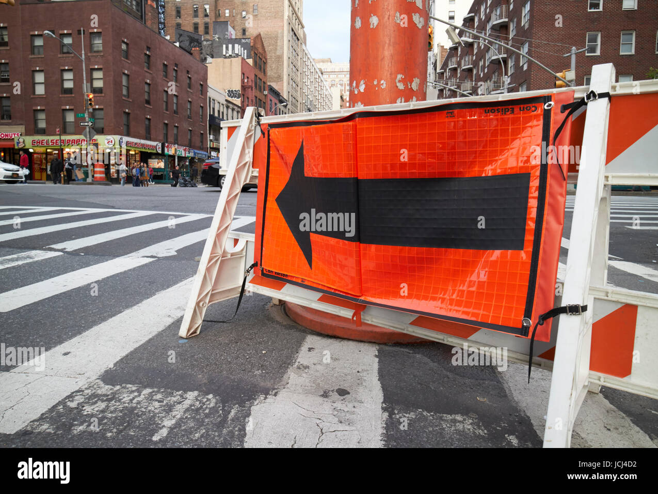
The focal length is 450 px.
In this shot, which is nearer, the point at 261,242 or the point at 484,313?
the point at 484,313

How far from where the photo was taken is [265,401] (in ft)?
8.49

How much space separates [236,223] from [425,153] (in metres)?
7.95

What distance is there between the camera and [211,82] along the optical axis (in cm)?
6824

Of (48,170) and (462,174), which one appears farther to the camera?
(48,170)

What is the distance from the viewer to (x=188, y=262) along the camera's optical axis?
6.30 metres

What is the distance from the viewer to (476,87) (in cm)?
5846

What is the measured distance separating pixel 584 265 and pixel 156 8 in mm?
71854

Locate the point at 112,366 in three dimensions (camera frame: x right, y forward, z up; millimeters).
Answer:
(-1454, 3004, -800)

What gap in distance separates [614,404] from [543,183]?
59.7 inches

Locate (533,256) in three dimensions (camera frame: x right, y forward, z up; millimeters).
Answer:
(993, 2180, -44)

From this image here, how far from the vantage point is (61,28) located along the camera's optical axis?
135 feet

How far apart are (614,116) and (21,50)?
5271cm

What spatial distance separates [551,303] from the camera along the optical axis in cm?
215

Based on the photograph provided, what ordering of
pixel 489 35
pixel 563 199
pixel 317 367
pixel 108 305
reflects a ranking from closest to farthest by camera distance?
pixel 563 199 → pixel 317 367 → pixel 108 305 → pixel 489 35

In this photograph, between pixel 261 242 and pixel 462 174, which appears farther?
pixel 261 242

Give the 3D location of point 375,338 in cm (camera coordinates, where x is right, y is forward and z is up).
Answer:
(37, 360, -74)

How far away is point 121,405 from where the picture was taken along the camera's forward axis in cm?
249

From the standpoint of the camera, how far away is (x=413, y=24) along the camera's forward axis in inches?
152

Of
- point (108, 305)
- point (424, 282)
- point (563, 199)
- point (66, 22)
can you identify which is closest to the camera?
point (563, 199)

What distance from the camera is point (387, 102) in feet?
12.8

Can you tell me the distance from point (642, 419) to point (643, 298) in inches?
35.0

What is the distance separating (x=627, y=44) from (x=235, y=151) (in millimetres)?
47582
